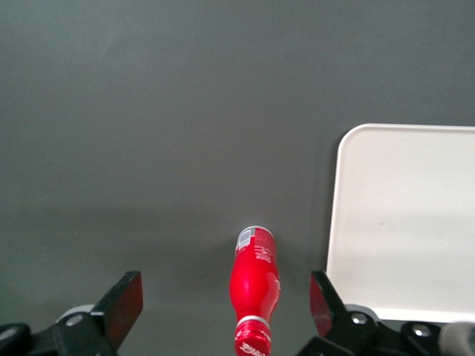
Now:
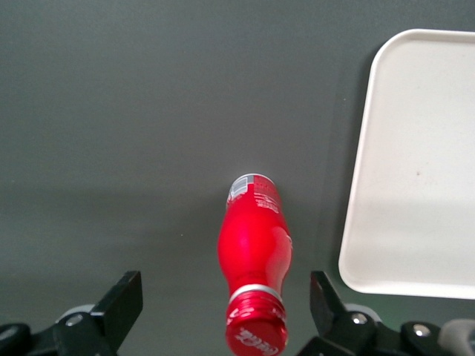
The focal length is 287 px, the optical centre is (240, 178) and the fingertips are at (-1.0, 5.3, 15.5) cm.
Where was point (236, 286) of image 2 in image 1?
[241, 316]
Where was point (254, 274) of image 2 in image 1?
[252, 309]
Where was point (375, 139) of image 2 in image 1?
[346, 198]
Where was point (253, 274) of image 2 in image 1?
[251, 309]
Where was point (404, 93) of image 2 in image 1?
[365, 166]
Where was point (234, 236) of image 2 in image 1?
[240, 279]
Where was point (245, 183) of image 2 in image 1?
[248, 236]
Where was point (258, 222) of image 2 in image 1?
[256, 270]
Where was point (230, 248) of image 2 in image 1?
[236, 290]
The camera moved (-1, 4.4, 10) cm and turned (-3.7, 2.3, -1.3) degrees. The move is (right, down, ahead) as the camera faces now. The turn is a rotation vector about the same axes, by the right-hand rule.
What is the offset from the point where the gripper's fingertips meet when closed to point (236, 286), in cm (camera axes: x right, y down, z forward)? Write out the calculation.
Match in image 1: (241, 316)
Lens distortion: small
With the camera's turn undone = (241, 316) rotated by (3.7, -2.3, 1.3) degrees = (227, 294)
Shift in x = 227 - 236 = -9 px, too small to triangulate
Estimated depth ≈ 14.6 cm
Right of the camera = (x - centre x) × depth / focal length = (236 - 240) × 14.6 / 287 = -0.2 cm
Down from the camera = (y - centre y) × depth / focal length = (286 - 178) × 14.6 / 287 = 5.5 cm
From the fingertips = (right, down, depth) - fingertips = (-0.2, 5.5, 14.6) - (-1.0, 5.3, 15.5) = (0.8, 0.2, -0.9) cm
If I closed now, would that point be between the fingertips? yes
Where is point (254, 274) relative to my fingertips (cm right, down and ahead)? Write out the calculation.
Match in image 1: (252, 309)
Lens distortion: small, but there's too little parallax to triangulate reliably
Estimated depth ≈ 15.1 cm
Right of the camera = (x - centre x) × depth / focal length = (254 - 240) × 15.1 / 287 = 0.7 cm
Down from the camera = (y - centre y) × depth / focal length = (274 - 178) × 15.1 / 287 = 5.1 cm
From the fingertips = (right, down, depth) - fingertips = (0.7, 5.1, 15.1) - (-1.0, 5.3, 15.5) = (1.7, -0.2, -0.4) cm
If I closed now, would that point be between the fingertips? yes
